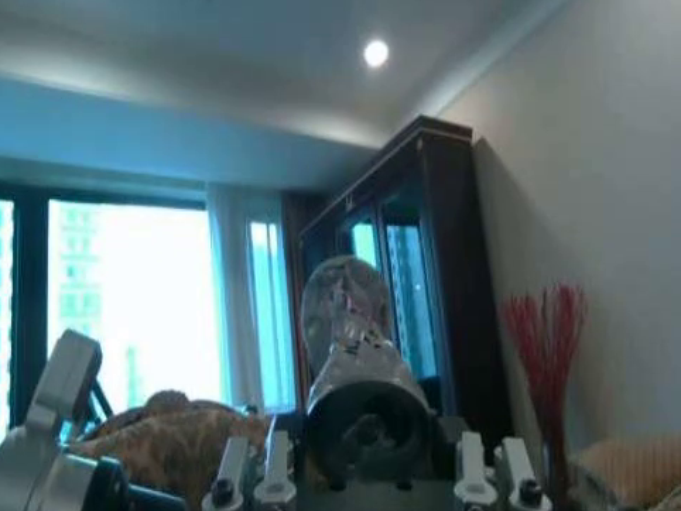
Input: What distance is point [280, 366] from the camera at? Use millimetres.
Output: 3594 millimetres
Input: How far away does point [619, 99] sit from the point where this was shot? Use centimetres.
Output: 204.3 centimetres
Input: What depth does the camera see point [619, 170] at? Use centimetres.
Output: 202.4 centimetres
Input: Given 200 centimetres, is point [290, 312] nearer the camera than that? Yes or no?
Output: no
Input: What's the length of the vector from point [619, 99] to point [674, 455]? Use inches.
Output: 45.9 inches
